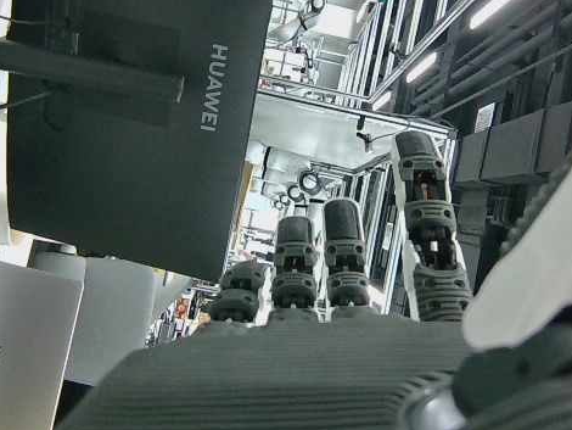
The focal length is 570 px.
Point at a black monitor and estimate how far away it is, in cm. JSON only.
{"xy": [139, 62], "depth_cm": 68.8}
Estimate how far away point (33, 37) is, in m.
0.693
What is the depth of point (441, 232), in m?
0.208
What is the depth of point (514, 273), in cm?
11.1
